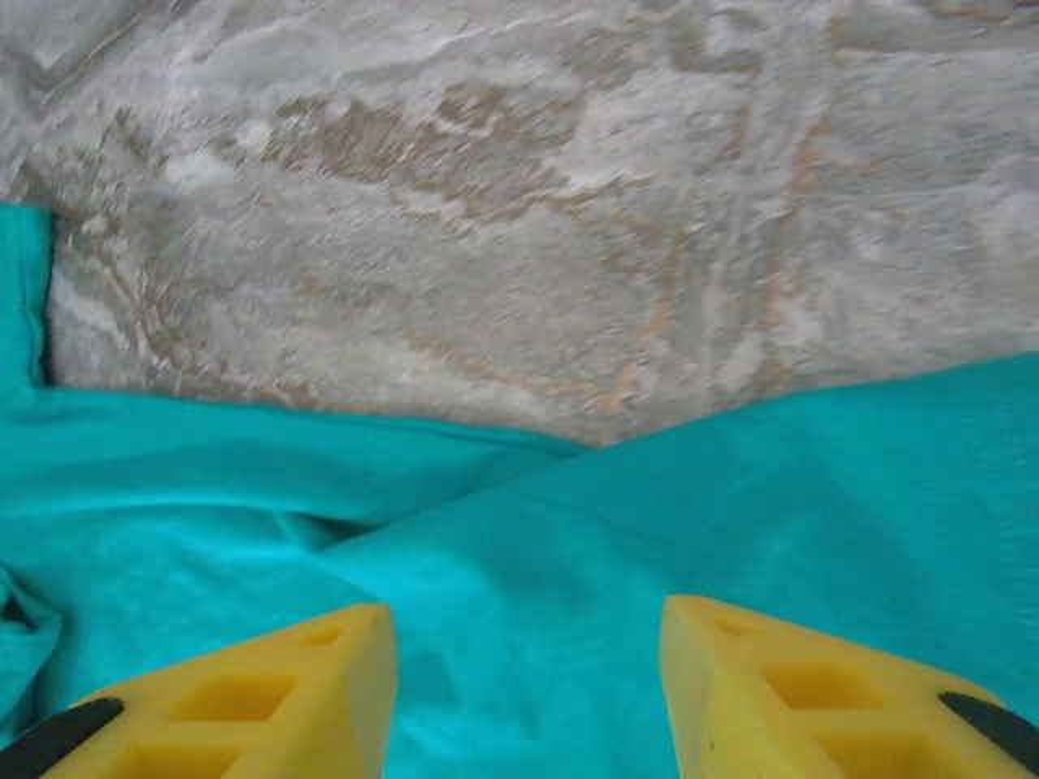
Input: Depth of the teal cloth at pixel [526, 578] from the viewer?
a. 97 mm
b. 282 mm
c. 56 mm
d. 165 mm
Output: d
